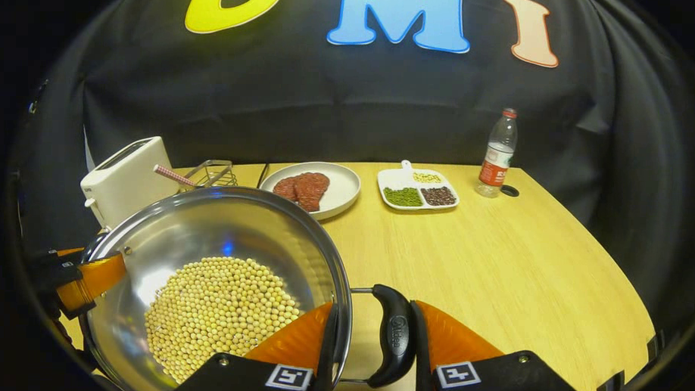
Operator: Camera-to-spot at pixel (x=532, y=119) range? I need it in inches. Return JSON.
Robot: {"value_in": 20.5}
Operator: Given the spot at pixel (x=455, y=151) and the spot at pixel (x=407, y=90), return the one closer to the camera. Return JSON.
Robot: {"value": "spot at pixel (x=407, y=90)"}
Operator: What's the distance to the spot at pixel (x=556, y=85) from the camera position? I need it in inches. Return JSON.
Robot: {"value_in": 17.2}
